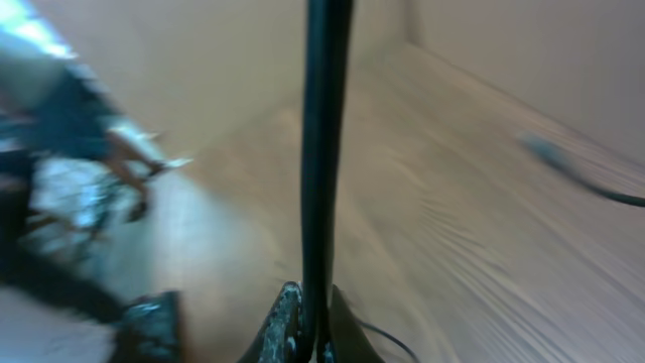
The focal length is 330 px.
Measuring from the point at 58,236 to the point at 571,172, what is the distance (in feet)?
8.062

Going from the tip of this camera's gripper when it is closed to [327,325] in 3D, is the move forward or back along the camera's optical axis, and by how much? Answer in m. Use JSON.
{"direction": "back", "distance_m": 0.027}

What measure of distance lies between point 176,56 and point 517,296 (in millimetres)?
791

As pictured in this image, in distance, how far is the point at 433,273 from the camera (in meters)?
0.470

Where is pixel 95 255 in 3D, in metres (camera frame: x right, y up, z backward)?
(-1.463, -0.494, -2.111)

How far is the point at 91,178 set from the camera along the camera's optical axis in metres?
2.782

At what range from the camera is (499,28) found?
1.945 ft

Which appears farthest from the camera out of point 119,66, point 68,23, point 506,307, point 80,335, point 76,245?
point 76,245

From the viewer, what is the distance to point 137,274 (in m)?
1.857

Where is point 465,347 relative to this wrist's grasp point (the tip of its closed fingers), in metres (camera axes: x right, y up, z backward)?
(0.179, -0.171, -0.303)

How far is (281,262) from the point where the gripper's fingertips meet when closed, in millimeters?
494

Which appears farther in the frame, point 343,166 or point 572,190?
point 343,166

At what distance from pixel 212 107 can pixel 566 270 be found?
2.596 feet

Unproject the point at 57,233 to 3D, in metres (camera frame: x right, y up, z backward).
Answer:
(-1.572, -0.322, -1.943)

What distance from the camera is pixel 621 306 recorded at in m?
0.375

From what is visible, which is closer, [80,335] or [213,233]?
[80,335]

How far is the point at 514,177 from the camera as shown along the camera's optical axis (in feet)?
1.730

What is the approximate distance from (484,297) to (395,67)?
0.623 meters

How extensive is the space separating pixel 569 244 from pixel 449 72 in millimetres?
476

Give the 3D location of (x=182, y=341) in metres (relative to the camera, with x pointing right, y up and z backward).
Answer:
(-0.222, -0.262, -0.526)

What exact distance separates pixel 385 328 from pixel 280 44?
678 mm

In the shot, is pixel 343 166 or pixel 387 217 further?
pixel 343 166

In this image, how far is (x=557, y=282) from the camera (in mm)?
411

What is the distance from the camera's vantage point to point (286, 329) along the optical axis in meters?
0.065

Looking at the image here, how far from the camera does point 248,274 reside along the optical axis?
57.8 cm

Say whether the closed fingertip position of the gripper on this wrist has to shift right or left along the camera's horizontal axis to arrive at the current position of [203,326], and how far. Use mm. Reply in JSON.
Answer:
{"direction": "left", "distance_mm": 194}

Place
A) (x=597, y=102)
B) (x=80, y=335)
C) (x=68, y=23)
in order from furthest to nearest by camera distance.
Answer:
(x=68, y=23), (x=597, y=102), (x=80, y=335)
